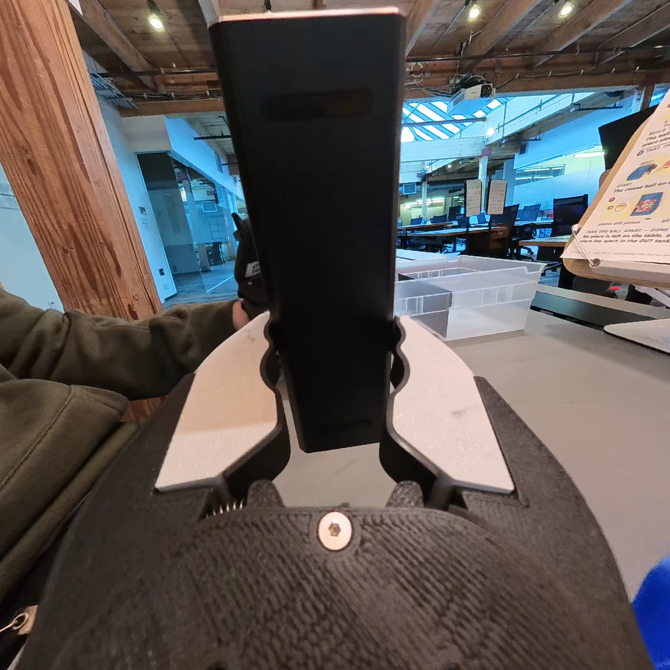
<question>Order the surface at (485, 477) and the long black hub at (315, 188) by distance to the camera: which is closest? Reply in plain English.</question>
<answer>In the depth comparison of the surface at (485, 477) and the long black hub at (315, 188), the closer one is the surface at (485, 477).</answer>
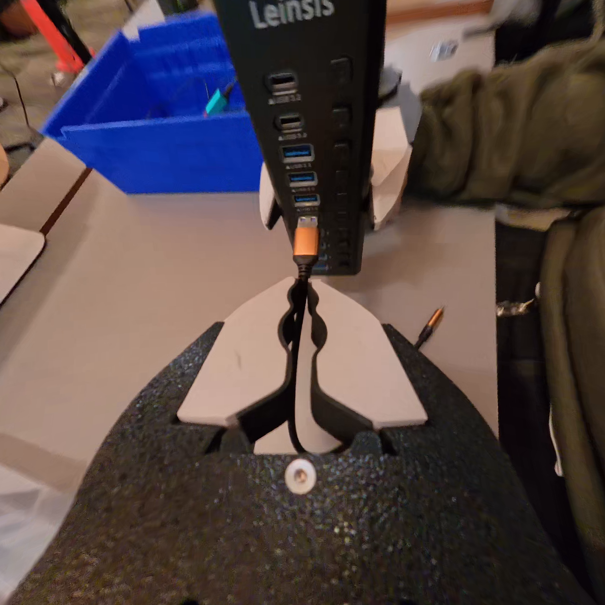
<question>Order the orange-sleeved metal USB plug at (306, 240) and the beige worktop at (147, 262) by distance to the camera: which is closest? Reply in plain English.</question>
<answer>In the depth comparison of the orange-sleeved metal USB plug at (306, 240) and the beige worktop at (147, 262), the closer one is the orange-sleeved metal USB plug.</answer>
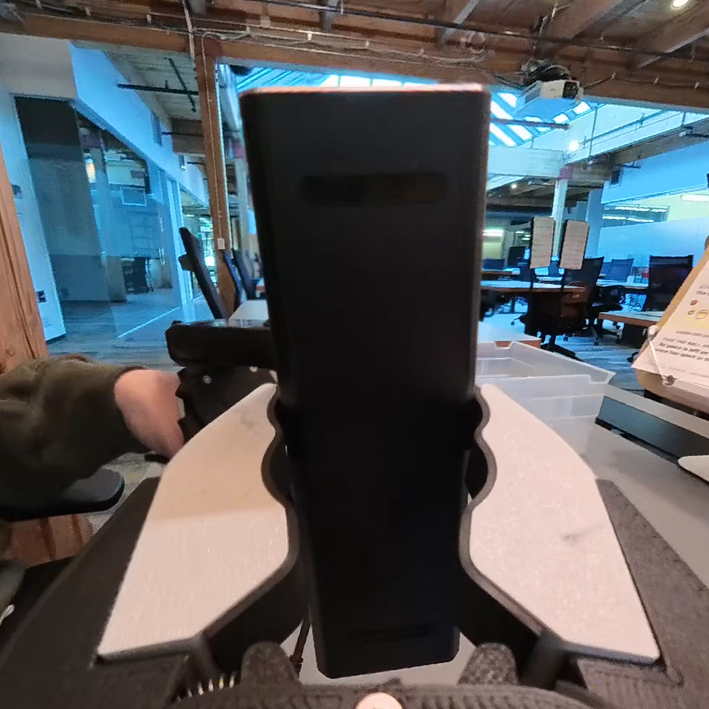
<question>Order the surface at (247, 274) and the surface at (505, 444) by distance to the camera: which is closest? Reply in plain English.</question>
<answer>In the depth comparison of the surface at (247, 274) and the surface at (505, 444), the closer one is the surface at (505, 444).</answer>
